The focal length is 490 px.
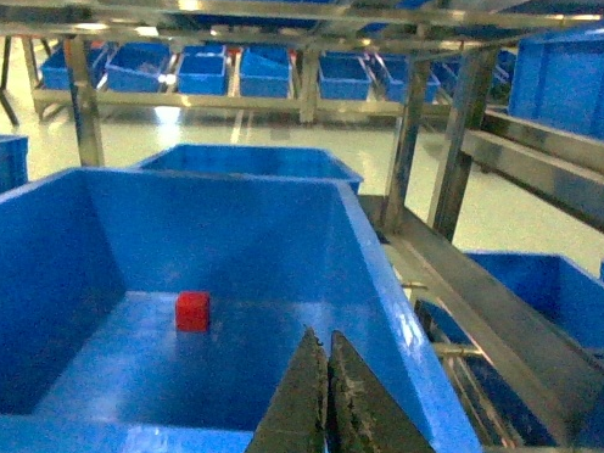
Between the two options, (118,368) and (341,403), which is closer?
(341,403)

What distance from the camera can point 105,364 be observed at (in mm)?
489

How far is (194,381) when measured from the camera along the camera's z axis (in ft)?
1.56

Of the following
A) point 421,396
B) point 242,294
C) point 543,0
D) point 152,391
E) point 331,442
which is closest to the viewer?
point 331,442

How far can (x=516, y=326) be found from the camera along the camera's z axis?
0.59 metres

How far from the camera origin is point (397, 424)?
0.07 metres

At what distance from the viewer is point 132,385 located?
1.521ft

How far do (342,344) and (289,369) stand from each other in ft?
0.04

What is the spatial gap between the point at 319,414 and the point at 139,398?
1.388 ft

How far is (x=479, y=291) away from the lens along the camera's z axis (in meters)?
0.70

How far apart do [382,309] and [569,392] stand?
0.32 meters

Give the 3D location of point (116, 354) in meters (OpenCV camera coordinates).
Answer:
(-0.197, 0.137, 0.506)

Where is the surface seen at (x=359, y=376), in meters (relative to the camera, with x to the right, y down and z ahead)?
(0.010, 0.025, 0.082)

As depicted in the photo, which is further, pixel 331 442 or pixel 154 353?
pixel 154 353

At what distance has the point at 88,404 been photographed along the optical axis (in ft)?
1.42

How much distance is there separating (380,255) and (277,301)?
1.002 feet

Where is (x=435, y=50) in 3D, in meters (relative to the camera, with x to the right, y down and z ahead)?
(0.221, -0.293, 0.831)

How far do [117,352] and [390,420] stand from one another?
0.50 metres

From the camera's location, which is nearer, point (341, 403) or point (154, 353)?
point (341, 403)

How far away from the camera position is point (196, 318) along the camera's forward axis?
0.55 metres

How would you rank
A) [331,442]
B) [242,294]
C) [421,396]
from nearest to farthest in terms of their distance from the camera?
[331,442] < [421,396] < [242,294]

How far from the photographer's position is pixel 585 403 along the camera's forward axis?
1.532 ft

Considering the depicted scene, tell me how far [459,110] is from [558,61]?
0.18m
